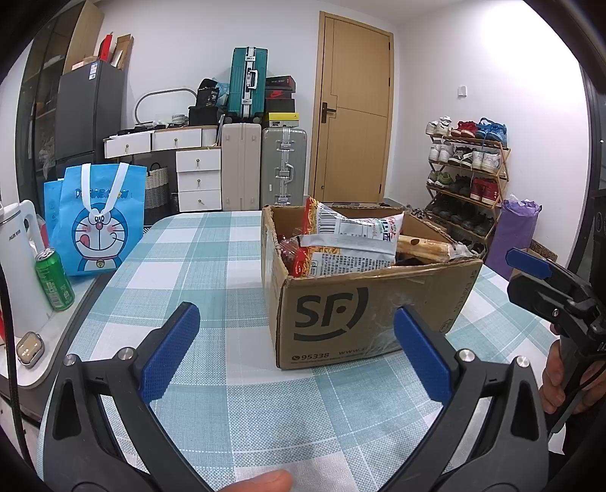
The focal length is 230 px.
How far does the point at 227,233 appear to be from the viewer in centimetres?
58.7

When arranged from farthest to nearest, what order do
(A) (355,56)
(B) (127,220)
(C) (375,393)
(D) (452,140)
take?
(A) (355,56), (D) (452,140), (B) (127,220), (C) (375,393)

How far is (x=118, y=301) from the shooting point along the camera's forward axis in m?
0.30

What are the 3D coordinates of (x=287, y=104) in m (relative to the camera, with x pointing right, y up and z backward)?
(-0.088, 1.395, -2.166)

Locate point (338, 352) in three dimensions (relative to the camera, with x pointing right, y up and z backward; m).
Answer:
(0.047, -0.127, -0.232)

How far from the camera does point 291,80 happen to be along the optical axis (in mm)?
2123

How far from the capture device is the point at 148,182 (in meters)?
1.94

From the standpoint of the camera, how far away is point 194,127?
190.0cm

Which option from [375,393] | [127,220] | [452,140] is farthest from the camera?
[452,140]

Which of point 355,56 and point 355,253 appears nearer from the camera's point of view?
point 355,253

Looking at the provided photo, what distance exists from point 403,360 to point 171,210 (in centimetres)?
257.7

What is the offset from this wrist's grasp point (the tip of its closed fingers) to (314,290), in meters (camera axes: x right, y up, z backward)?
(0.015, -0.009, -0.055)

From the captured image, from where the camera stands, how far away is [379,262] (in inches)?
8.76

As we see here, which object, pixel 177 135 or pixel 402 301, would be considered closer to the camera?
pixel 402 301

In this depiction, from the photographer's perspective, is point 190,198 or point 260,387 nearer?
point 260,387

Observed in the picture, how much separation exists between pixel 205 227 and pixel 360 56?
3381 millimetres

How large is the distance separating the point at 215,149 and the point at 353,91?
2.06 m

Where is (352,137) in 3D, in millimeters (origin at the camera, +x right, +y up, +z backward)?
(783, 1377, -2953)

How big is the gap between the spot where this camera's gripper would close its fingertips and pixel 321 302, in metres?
0.07

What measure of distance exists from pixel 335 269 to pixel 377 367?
0.473ft

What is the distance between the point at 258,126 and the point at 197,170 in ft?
2.39

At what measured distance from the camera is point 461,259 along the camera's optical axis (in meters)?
0.22

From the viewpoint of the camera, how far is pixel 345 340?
224 millimetres

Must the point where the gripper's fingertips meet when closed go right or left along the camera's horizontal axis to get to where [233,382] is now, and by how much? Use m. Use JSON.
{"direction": "left", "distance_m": 0.068}

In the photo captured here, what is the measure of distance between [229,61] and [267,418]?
10.287ft

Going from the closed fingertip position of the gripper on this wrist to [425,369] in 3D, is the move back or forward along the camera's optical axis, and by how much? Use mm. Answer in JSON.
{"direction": "back", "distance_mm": 64}

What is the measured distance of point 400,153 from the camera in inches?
119.35
